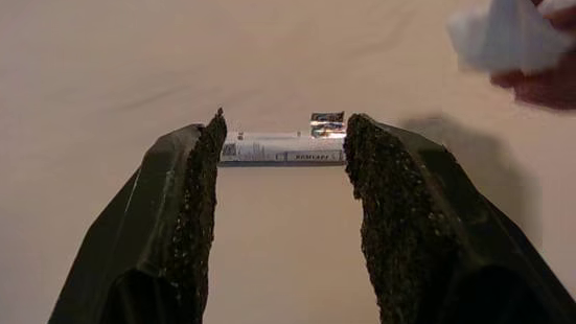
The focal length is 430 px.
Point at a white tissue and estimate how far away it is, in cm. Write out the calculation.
Position in the image: (507, 37)
Endpoints: (491, 4), (543, 69)
Span in pixels = √((543 - 491)² + (69 - 4)²) = 83 px
True span ≈ 3.9 cm
Depth = focal length · true span / span in pixels = 430 · 3.9 / 83 = 20.2 cm
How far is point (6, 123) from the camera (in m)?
0.372
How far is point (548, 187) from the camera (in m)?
0.254
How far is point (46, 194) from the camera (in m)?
0.298
